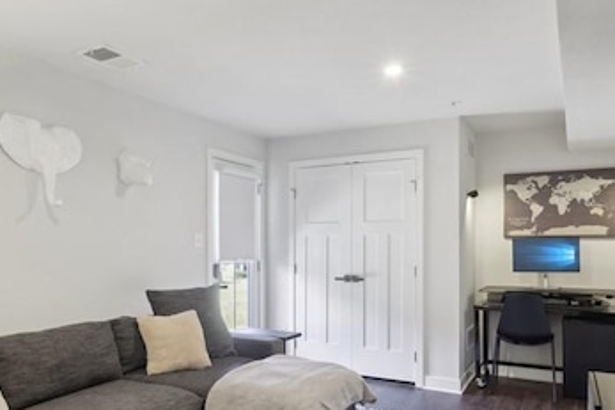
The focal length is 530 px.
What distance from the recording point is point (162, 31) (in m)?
2.73

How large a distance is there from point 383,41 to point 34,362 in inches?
98.2

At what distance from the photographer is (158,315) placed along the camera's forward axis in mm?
3485

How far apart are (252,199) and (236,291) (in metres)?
0.95

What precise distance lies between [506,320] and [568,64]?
108 inches

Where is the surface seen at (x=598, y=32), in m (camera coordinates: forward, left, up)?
(2.30, -1.14, 0.67)

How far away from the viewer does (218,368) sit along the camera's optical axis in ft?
10.7

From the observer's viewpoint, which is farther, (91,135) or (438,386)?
(438,386)

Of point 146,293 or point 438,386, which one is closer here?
point 146,293

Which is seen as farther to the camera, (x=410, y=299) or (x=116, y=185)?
(x=410, y=299)

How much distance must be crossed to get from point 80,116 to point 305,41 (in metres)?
1.58

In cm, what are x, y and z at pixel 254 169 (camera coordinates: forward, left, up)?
(536, 56, 35)

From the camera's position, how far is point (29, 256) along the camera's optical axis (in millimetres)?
2966

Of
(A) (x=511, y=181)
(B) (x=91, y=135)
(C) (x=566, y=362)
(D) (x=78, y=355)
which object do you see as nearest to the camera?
(D) (x=78, y=355)

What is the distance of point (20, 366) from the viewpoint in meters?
2.42

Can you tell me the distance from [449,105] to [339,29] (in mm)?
1901

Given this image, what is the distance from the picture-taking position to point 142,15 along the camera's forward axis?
254 centimetres

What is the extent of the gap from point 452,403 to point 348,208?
2.00m

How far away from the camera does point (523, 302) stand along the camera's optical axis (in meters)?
4.74

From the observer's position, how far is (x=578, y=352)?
182 inches

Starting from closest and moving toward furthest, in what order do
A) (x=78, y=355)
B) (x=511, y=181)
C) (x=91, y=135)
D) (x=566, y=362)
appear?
(x=78, y=355) < (x=91, y=135) < (x=566, y=362) < (x=511, y=181)

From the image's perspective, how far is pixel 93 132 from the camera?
11.4ft

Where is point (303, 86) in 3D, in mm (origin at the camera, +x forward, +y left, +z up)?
(3759, 43, 812)
